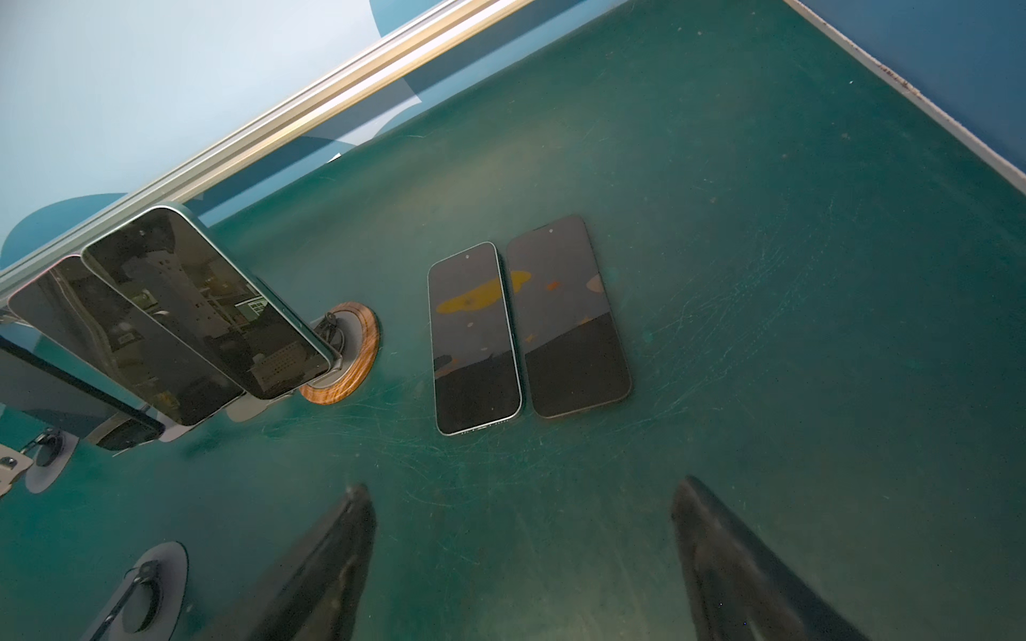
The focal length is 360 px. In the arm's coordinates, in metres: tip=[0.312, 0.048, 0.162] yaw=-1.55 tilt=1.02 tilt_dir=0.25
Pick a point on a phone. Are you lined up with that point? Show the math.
Phone: at (479, 397)
Going straight down, the gripper lands at: (600, 504)
Gap right in the picture ≈ -0.082 m
Gap up in the picture ≈ 0.068 m
Picture right, in the arm's axes = (cos(yaw), sin(yaw)) = (cos(-1.55), sin(-1.55)) = (0.021, -1.000)
Picture up, in the arm's axes = (-sin(yaw), cos(yaw)) = (1.000, 0.021)
Move = gap right · picture right + gap up · picture up = -0.082 · (0.021, -1.000) + 0.068 · (1.000, 0.021) = (0.066, 0.083) m
Target = tip + move = (0.312, 0.048) + (0.066, 0.083) = (0.378, 0.131) m
Distance to move = √(0.066² + 0.083²) = 0.106 m
Lined up (within 0.02 m)? 0.106 ≥ 0.02, so no
